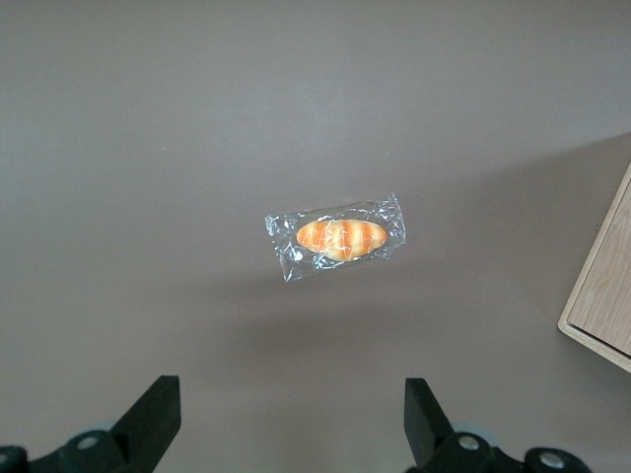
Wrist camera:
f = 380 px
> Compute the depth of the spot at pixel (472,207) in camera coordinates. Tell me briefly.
Estimated at 58.1 centimeters.
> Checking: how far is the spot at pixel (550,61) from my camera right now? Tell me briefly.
55.0 centimeters or so.
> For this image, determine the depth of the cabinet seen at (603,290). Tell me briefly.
Around 54.2 centimeters.
